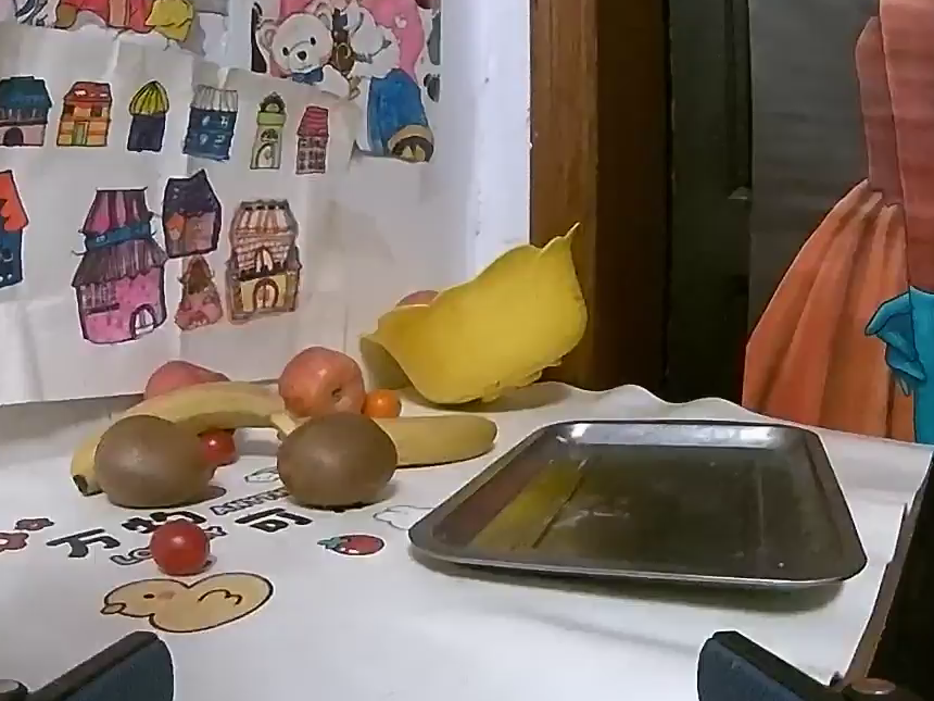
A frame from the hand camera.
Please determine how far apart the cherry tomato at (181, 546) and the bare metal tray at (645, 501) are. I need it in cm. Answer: Estimated: 25.9 cm.
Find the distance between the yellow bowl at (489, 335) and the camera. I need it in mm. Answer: It's 660 mm away.
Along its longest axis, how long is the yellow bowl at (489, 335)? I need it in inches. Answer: I'd put the yellow bowl at (489, 335) at 6.7 in.
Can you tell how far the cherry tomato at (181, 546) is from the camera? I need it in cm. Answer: Around 34.0 cm.
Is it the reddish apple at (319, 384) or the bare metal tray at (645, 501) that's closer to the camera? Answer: The bare metal tray, I think.
